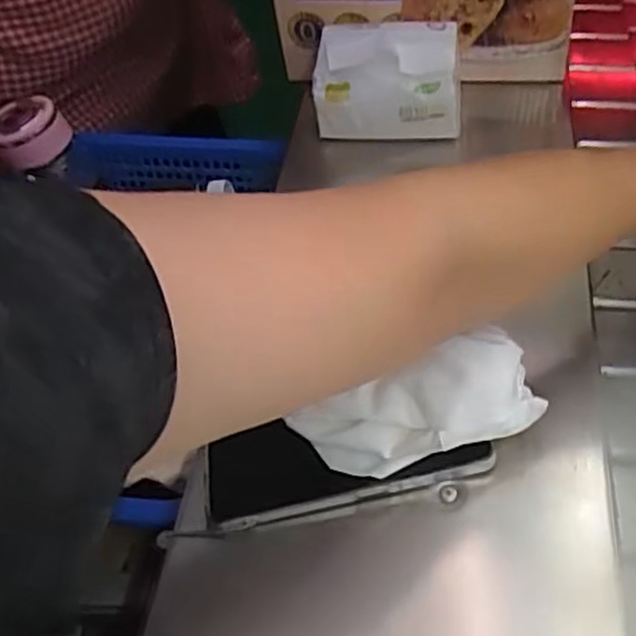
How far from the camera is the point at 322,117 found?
2.074 ft

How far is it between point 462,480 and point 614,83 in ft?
1.911

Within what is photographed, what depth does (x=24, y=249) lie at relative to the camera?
0.694ft

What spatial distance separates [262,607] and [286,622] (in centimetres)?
1.7

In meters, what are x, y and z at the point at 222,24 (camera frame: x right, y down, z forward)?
(-0.124, -0.396, 1.004)

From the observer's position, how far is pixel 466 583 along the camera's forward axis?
40.0cm

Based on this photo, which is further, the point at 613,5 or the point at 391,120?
the point at 613,5

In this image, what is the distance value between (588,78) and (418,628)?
2.152 feet

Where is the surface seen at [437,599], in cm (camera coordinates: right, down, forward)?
(6.5, 14.9, 39.7)

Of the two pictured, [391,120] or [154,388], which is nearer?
[154,388]

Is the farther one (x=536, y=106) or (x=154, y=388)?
(x=536, y=106)

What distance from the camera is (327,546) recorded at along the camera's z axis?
0.433 meters

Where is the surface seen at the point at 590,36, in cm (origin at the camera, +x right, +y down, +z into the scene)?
(31.8, -32.8, 81.1)

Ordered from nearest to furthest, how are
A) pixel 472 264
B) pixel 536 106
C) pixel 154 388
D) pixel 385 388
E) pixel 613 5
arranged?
pixel 154 388, pixel 472 264, pixel 385 388, pixel 536 106, pixel 613 5

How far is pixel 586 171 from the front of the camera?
36.4cm

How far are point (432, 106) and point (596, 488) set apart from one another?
1.102ft

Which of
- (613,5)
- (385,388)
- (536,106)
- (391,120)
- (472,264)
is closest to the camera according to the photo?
(472,264)

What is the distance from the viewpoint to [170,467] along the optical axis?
1.755 feet

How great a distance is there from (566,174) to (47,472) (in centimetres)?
26.5

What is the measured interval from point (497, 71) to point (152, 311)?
0.544 meters

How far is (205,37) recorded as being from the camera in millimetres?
1008

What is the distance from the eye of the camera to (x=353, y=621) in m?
0.400

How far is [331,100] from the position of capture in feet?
2.021
